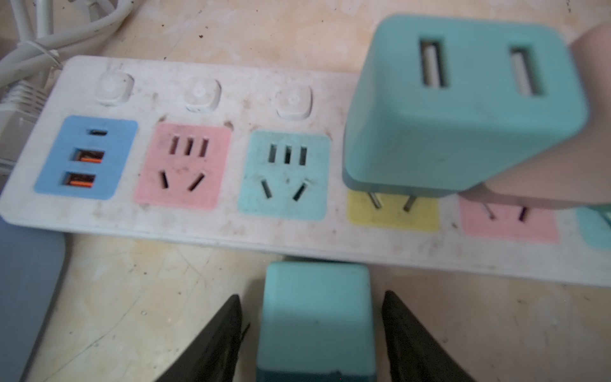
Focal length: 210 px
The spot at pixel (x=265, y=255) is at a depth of 0.105 metres.
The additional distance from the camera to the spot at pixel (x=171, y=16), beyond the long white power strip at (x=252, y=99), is 0.058 metres.
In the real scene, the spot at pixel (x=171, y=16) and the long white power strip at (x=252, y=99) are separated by 0.122 metres, point to point.
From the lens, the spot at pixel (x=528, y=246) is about 0.076 metres away.
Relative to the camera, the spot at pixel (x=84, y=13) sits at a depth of 0.155 metres.
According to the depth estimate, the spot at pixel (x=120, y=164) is 0.088 metres from the camera.
